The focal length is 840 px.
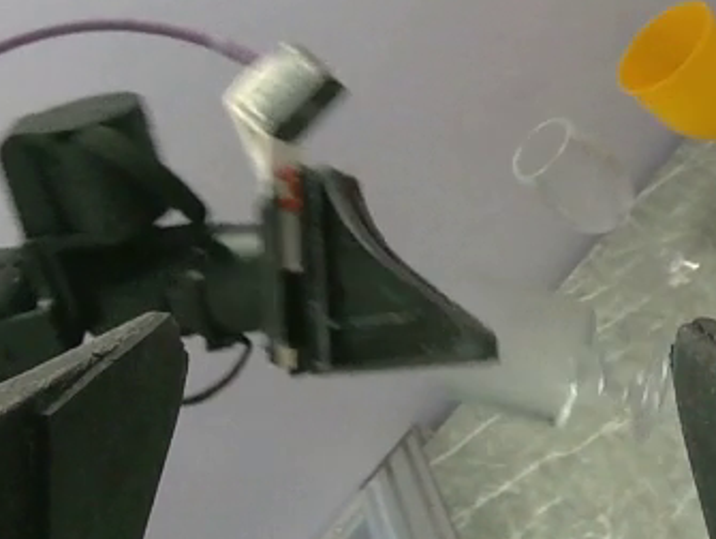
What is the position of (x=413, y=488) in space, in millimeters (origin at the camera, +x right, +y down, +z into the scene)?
(56, 215, 838)

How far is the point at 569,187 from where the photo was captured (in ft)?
2.043

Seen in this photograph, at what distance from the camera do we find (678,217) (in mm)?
731

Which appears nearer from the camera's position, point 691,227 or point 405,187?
point 691,227

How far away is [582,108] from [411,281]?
0.447m

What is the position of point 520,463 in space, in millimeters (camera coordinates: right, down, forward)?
(144, 170, 738)

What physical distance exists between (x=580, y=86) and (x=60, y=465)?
0.737 meters

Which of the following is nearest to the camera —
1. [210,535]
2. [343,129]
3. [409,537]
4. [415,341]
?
[415,341]

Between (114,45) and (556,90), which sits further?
(556,90)

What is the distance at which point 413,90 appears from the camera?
29.46 inches

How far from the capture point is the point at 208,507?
0.889m

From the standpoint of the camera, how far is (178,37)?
69.4cm

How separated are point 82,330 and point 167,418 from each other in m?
0.309

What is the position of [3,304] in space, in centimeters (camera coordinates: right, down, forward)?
(-16.9, 1.6, 42.7)

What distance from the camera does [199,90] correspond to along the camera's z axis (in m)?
0.717

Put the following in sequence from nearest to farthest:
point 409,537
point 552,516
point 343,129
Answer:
point 552,516
point 343,129
point 409,537

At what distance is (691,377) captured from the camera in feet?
0.446

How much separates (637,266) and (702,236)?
0.068m

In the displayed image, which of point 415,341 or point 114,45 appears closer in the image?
point 415,341

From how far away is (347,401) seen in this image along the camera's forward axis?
87.3 centimetres

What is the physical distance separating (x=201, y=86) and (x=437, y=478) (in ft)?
1.400

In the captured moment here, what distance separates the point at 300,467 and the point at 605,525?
366 mm

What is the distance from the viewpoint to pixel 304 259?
0.405 meters
